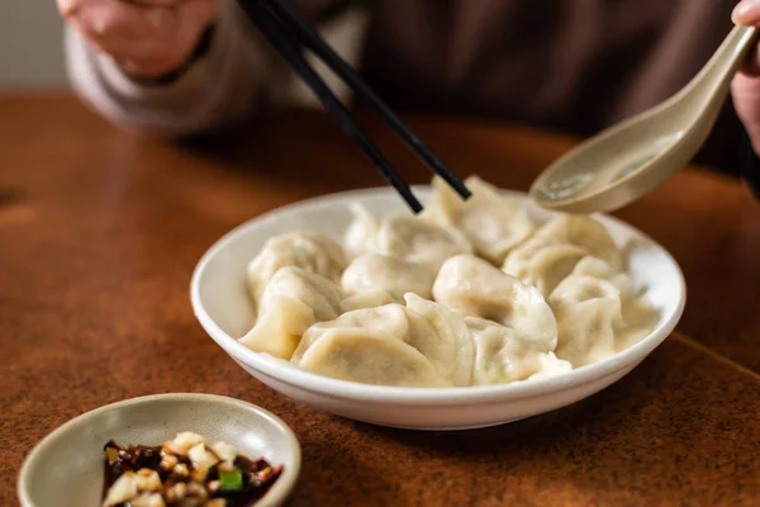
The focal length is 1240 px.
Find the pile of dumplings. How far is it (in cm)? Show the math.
Pixel: (445, 294)
Edge pixels: (255, 302), (635, 290)
Size in the image = √((635 − 255)² + (302 − 290)²) = 380 px
True size ≈ 16.9 cm
Distance = focal length × true size / size in the image = 1240 × 16.9 / 380 = 55.1 cm
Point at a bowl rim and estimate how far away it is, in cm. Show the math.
Pixel: (411, 391)
Edge pixels: (198, 318), (658, 345)
Size in the image = √((658 − 198)² + (345 − 318)²) = 461 px
True size ≈ 17.6 cm
Distance = focal length × true size / size in the image = 1240 × 17.6 / 461 = 47.3 cm
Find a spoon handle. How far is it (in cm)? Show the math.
Pixel: (720, 69)
Edge pixels: (698, 98), (751, 27)
Size in the image = √((751 − 698)² + (98 − 27)²) = 89 px
True size ≈ 4.2 cm
Distance = focal length × true size / size in the image = 1240 × 4.2 / 89 = 58.5 cm
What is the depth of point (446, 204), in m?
0.64
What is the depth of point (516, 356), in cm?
51.1
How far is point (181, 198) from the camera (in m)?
0.78
